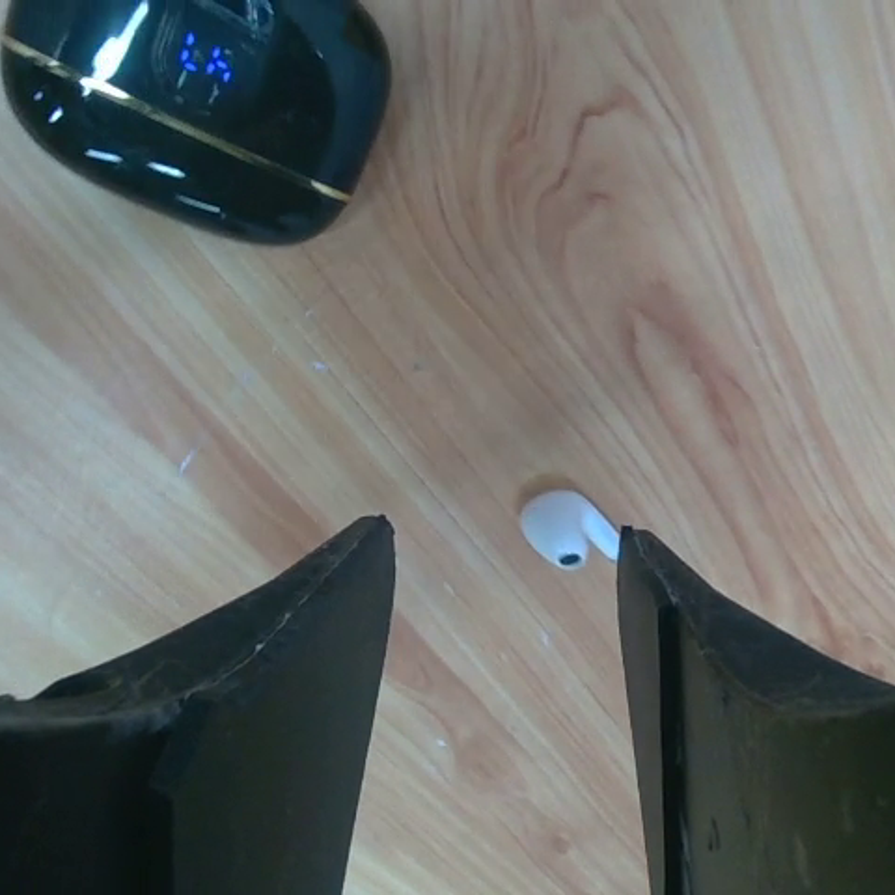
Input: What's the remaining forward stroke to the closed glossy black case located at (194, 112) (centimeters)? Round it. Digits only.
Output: 3
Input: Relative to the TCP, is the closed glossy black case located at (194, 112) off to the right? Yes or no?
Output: No
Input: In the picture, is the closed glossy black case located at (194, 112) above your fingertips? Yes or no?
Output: Yes
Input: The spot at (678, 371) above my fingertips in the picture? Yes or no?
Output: Yes
